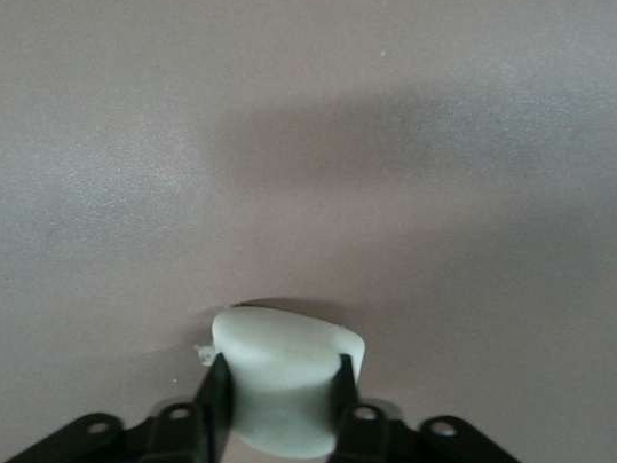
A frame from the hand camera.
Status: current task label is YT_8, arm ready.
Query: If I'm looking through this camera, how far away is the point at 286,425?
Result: 14.2 cm
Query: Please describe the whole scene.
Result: A black two-fingered gripper reaches in from the bottom of the view, with a pale, rounded object between its fingers. Behind it is a plain greyish surface with soft shadows and faint shiny patches. The rest of the surface looks mostly empty.
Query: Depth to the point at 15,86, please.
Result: 15.4 cm
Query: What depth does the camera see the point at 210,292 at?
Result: 16.9 cm
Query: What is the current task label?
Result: The current task label is YT_8.
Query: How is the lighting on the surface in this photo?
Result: Dim and uneven, with soft shadows
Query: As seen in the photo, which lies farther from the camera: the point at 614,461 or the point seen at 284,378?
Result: the point at 614,461
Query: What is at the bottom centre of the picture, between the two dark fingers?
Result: A smooth, rounded, whitish object
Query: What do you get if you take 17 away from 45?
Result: 28
